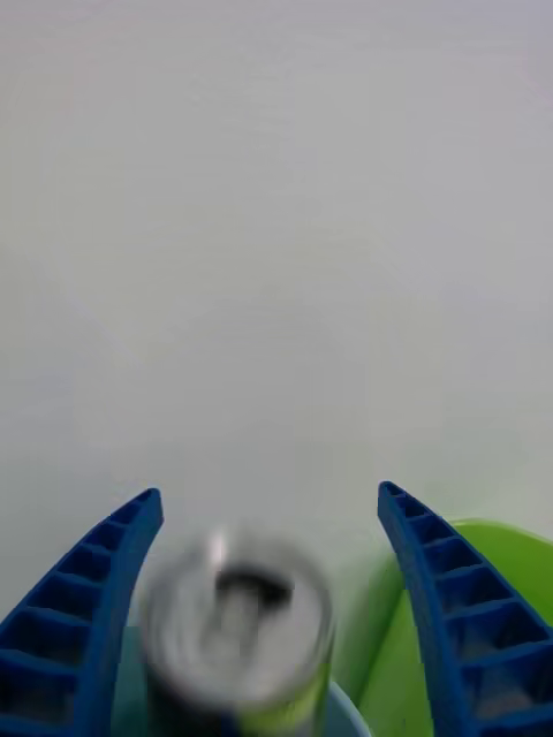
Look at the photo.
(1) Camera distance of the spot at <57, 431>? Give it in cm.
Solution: 18.3 cm.
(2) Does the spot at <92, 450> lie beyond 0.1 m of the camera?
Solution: Yep.
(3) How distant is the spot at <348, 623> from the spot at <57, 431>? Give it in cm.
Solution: Straight line: 22.8 cm.
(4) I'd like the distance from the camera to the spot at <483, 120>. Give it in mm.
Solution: Approximately 217 mm.
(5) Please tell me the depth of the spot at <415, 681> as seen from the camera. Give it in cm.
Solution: That's 25.1 cm.
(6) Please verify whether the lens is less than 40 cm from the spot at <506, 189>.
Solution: Yep.
